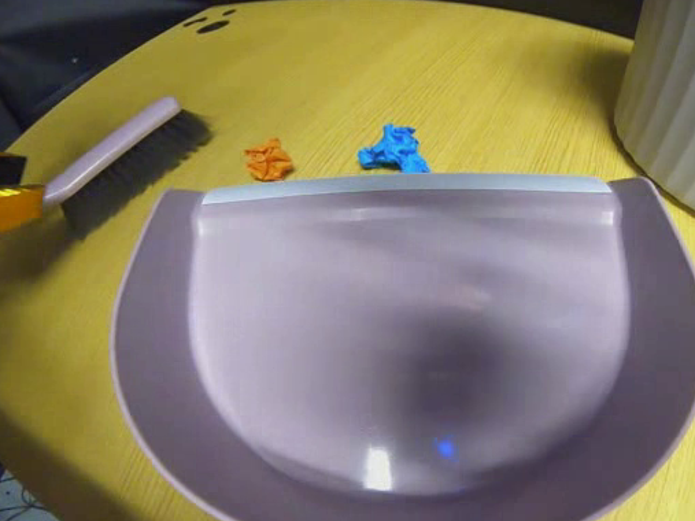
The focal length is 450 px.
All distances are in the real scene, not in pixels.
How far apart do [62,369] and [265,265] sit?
186 mm

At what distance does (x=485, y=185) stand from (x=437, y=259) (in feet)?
0.127

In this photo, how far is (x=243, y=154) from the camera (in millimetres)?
332

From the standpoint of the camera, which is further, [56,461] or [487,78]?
[487,78]

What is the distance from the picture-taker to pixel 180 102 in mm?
415

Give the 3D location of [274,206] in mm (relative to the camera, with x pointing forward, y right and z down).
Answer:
(182, -31, -26)

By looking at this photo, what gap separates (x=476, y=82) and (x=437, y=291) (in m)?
0.276

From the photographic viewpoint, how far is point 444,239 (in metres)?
0.167

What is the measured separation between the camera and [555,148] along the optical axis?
0.286 m

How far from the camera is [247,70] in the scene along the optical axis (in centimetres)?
42.9

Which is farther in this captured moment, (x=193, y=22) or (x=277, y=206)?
(x=193, y=22)

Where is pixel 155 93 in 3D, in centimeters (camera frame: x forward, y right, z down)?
(44.6, -22.8, -22.6)

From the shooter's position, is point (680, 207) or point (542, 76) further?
point (542, 76)

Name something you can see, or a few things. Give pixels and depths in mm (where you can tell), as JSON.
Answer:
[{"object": "orange scrap", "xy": [267, 159], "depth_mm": 301}, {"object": "blue scrap", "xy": [392, 150], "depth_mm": 285}, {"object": "dustpan", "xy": [410, 331]}]

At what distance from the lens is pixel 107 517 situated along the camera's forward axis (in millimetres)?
178

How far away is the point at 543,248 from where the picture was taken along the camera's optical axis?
6.34 inches

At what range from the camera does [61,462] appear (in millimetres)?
201

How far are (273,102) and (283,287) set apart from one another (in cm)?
27.0
